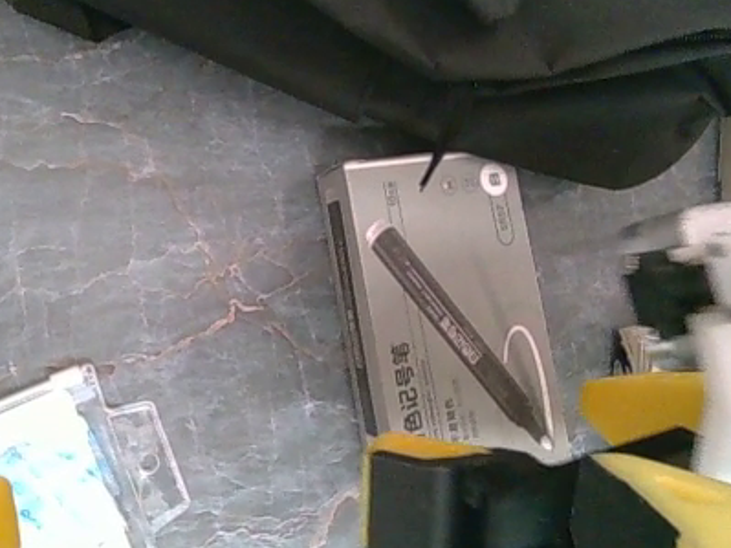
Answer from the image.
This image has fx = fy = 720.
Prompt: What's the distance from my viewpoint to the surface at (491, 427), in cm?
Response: Depth: 30.8 centimeters.

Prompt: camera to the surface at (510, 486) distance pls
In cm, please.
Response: 18.6 centimeters or so.

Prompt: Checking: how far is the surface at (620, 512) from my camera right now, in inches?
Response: Close to 3.4 inches.

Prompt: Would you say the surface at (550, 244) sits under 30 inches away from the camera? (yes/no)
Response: yes

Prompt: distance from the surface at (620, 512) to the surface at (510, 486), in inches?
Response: Straight line: 4.0 inches.

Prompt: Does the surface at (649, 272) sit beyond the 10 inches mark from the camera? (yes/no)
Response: no

